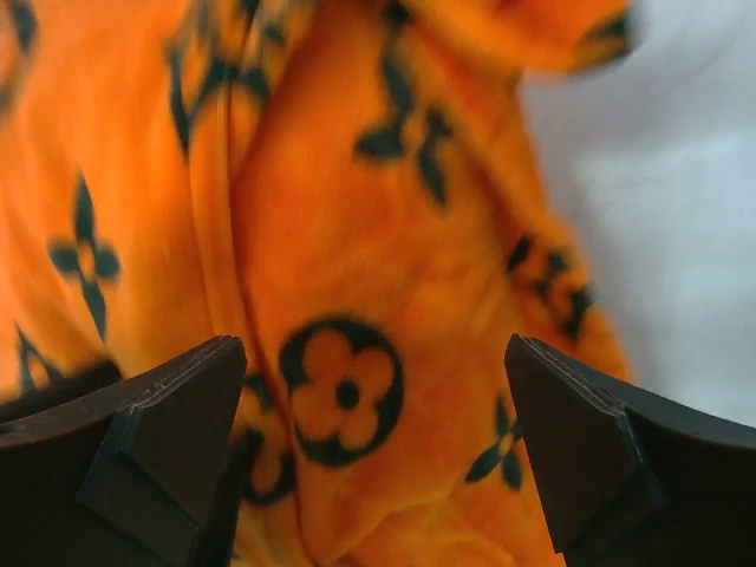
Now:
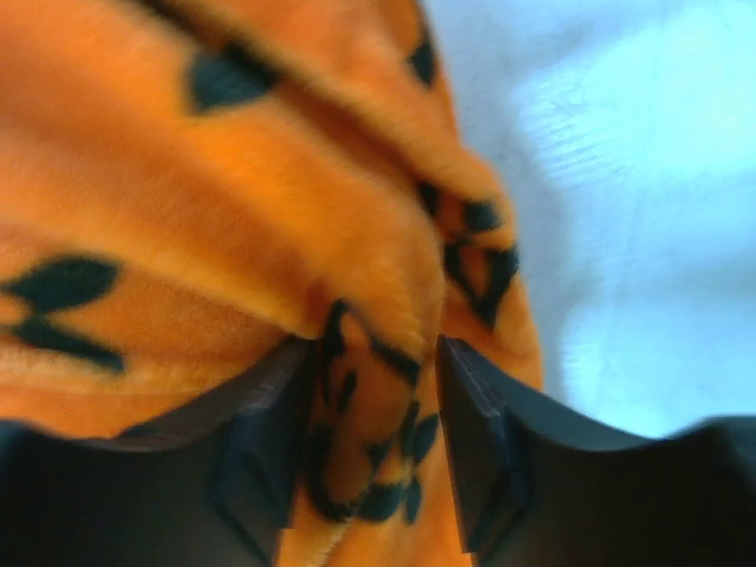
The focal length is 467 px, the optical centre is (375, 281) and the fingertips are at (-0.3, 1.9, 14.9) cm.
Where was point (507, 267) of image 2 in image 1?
[584, 300]
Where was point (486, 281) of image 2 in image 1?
[570, 310]
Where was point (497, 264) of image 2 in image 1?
[577, 297]
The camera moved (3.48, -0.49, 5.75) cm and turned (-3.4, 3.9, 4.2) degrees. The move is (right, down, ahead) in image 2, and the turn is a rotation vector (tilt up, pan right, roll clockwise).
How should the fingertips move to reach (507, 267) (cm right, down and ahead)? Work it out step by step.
Same point in image 1: (584, 300)
Lens distortion: small, but there's too little parallax to triangulate reliably
Depth by eye ≈ 15.3 cm
Right of the camera = (x - centre x) · depth / focal length = (507 - 375) · 15.3 / 467 = 4.3 cm
Down from the camera = (y - centre y) · depth / focal length = (267 - 281) · 15.3 / 467 = -0.5 cm
Offset = (right, down, depth) - fingertips = (4.3, -0.5, 15.3) - (-0.3, 1.9, 14.9) = (4.6, -2.4, 0.4) cm
Is that point where the fingertips would close? no
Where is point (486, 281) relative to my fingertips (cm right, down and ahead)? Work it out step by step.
Same point in image 1: (570, 310)
Lens distortion: small
Corrected for the turn = (570, 310) rotated by (3.4, -3.9, -4.2) degrees = (534, 269)
Parallax in x = 534 - 486 = 48 px
Pixels from centre = 534 - 375 = 159 px
Depth = (focal length · move right - pixels from centre · move ahead) / parallax = (467 · 3.48 - 159 · 5.75) / 48 = (1625.16 - 914.25) / 48 = 710.91 / 48 = 14.8 cm
Right of the camera = (x - centre x) · depth / focal length = (486 - 375) · 14.8 / 467 = 3.5 cm
Down from the camera = (y - centre y) · depth / focal length = (281 - 281) · 14.8 / 467 = 0.0 cm
Offset = (right, down, depth) - fingertips = (3.5, 0.0, 14.8) - (-0.3, 1.9, 14.9) = (3.8, -1.9, -0.1) cm
Is that point where the fingertips would close? maybe
